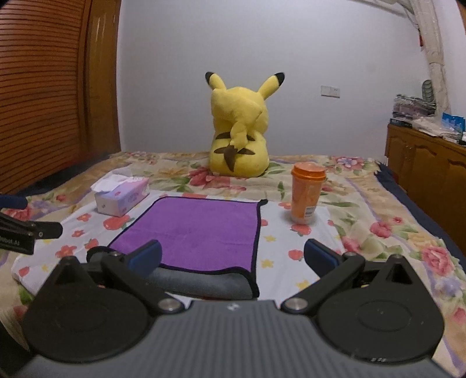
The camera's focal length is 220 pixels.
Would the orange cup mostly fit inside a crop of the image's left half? no
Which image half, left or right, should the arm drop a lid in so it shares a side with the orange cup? right
